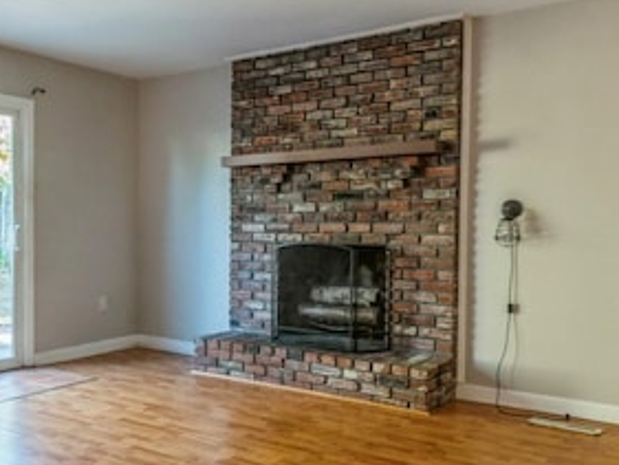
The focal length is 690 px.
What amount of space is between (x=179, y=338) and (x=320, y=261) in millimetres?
1600

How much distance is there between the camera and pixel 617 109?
433 cm

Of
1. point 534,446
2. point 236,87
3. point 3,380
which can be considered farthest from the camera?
point 236,87

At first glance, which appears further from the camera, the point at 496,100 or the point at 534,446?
the point at 496,100

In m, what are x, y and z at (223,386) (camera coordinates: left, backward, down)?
(0.60, -4.77, 1.05)

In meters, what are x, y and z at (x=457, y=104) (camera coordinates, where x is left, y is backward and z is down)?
(-0.89, -4.66, -0.81)

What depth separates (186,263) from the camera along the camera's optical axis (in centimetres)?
588

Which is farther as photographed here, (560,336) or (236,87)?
(236,87)

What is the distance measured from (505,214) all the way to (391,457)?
5.66 feet

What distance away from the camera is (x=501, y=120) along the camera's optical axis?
4640 mm

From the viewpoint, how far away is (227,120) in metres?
5.64

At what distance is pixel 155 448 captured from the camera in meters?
3.38

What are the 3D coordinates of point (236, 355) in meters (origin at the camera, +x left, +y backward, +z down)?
(0.54, -5.00, 0.88)

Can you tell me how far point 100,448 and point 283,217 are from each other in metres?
2.43

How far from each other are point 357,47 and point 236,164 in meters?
1.21

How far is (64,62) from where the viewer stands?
17.5ft

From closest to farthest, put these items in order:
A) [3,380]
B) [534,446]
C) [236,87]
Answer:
[534,446], [3,380], [236,87]

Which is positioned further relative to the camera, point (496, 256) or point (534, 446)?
point (496, 256)

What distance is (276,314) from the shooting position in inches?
207

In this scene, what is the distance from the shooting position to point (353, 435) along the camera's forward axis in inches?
151

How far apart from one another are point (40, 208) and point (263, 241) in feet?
5.76

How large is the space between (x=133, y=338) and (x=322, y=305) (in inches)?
78.3

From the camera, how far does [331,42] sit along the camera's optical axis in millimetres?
5065
